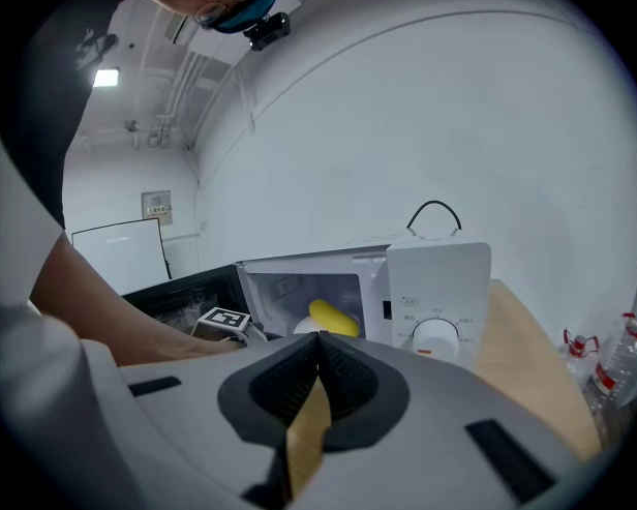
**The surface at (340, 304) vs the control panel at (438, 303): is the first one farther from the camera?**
Yes.

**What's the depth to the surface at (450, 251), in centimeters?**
8.7 cm.

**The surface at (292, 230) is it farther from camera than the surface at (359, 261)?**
Yes.

